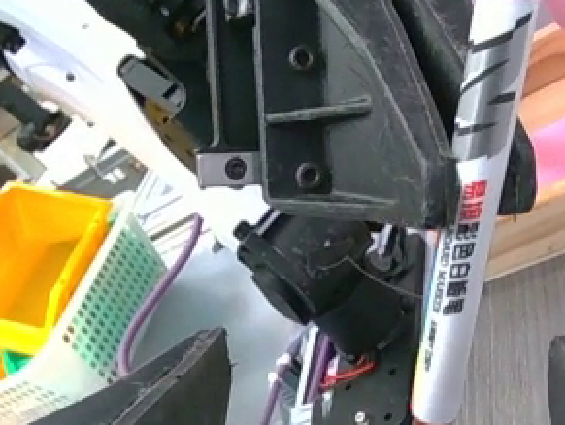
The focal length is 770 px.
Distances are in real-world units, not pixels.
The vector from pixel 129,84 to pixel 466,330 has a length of 9.7 inches.
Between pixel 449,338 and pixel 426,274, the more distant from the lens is pixel 426,274.
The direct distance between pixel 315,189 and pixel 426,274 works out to 16.8 inches.
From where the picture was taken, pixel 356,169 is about 7.0 inches away.
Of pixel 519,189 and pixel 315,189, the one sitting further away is pixel 315,189.
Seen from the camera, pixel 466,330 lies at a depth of 5.8 inches.
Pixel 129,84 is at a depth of 14.0 inches.
